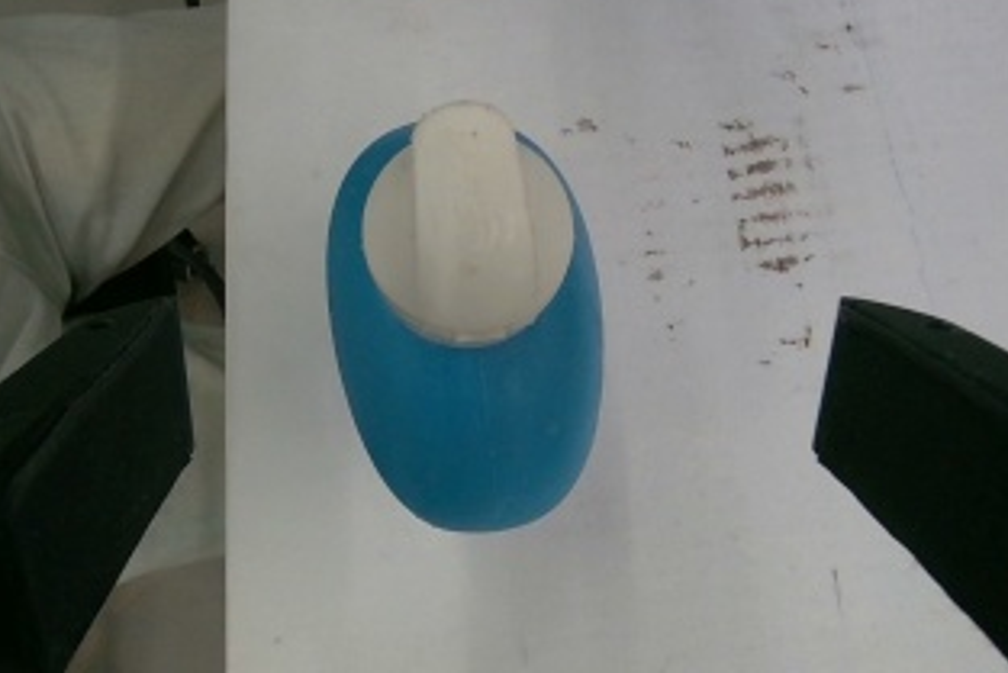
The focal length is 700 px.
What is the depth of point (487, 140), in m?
0.100
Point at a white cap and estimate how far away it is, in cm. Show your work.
Position in the image: (468, 230)
Edges: (395, 158), (543, 306)
Span in the image = sqrt((543 - 395)^2 + (306 - 158)^2) = 209 px
Physical span ≈ 3.2 cm
Depth = focal length * physical span / span in the image = 700 * 3.2 / 209 = 10.7 cm
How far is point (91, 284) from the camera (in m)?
0.506
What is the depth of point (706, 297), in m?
0.298
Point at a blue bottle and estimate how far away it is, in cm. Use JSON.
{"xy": [465, 281], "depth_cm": 10.2}
